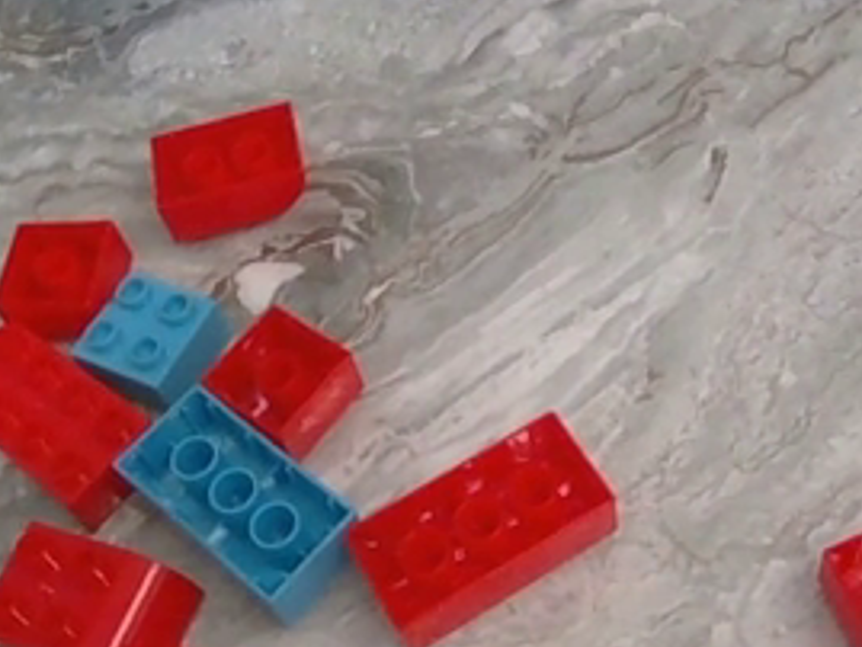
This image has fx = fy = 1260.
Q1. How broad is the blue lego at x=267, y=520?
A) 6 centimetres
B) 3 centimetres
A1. B

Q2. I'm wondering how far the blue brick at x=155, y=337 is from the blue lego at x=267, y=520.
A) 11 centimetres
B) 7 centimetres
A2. B

